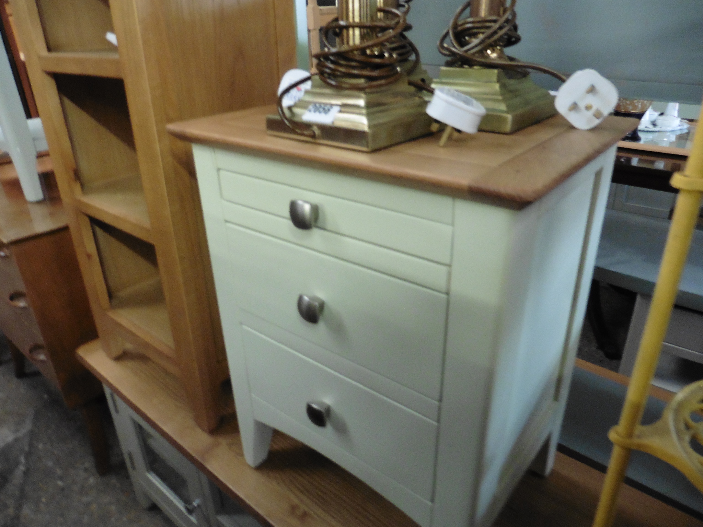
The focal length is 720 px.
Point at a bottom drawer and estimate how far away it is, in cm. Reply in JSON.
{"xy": [348, 412], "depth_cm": 92.0}
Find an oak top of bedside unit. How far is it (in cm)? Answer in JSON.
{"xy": [431, 162], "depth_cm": 72.8}
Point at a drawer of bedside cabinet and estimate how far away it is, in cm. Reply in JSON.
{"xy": [344, 216], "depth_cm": 78.9}
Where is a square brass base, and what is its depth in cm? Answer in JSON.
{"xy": [360, 116], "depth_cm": 76.5}
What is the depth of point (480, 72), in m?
0.85
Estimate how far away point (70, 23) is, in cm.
118.6
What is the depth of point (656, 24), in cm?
88.6
